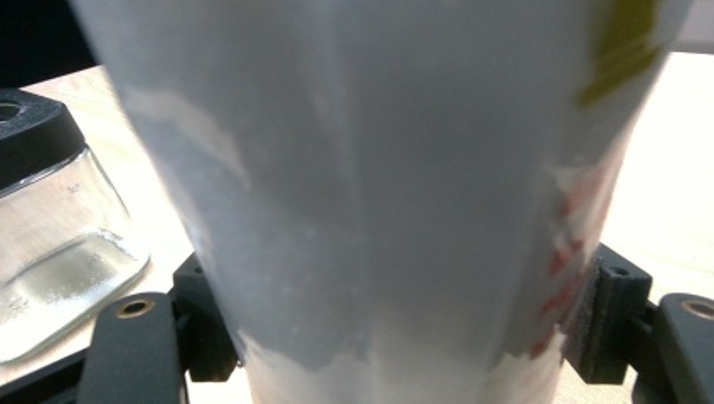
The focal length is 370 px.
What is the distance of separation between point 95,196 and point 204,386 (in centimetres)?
9.2

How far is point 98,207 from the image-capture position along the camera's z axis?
15.4 centimetres

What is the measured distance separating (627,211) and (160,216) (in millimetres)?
260

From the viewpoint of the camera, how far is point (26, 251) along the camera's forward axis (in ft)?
0.468

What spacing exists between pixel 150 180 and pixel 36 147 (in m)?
0.134

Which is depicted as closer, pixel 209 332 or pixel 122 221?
pixel 209 332

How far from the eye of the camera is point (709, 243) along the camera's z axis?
0.165 meters

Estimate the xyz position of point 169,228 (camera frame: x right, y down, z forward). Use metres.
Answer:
(-0.108, 0.015, 0.211)

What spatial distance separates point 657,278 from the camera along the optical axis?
152mm

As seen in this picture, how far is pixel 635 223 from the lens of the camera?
17.9cm

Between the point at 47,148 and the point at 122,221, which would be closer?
the point at 47,148

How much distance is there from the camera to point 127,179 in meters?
0.260

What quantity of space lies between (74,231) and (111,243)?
0.021 m

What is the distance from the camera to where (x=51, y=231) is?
5.62 inches

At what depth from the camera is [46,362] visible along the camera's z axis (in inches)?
5.77

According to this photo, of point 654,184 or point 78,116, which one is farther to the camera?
point 78,116

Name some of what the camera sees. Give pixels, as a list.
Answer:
- pale pouch (379, 169)

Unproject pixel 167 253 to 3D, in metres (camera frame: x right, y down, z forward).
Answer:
(-0.100, 0.027, 0.193)
